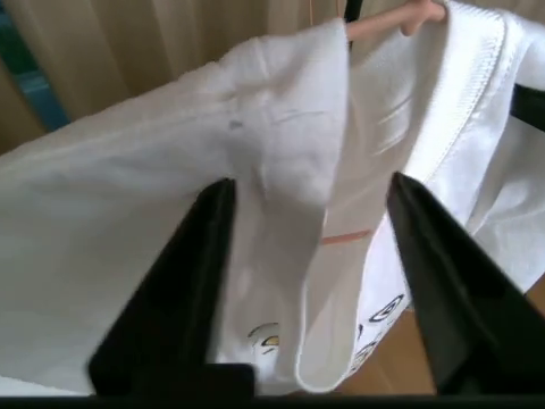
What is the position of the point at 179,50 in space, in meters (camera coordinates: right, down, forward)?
(-0.157, -0.263, 0.630)

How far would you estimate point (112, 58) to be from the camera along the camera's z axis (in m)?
0.60

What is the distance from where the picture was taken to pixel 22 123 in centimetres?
60.5

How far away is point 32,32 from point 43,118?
0.15 metres

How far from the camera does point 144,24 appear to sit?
0.57 m

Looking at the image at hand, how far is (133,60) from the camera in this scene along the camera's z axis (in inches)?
24.17

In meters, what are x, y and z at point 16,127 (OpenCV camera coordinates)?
(-0.417, -0.125, 0.608)

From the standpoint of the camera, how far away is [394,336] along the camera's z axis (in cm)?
124.4

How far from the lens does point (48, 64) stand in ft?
1.77

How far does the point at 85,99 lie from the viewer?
0.61m

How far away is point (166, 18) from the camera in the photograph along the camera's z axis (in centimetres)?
57.4

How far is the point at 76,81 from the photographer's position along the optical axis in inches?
22.91

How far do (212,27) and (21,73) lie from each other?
0.972 ft

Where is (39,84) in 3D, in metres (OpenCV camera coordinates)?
(-0.352, -0.181, 0.562)
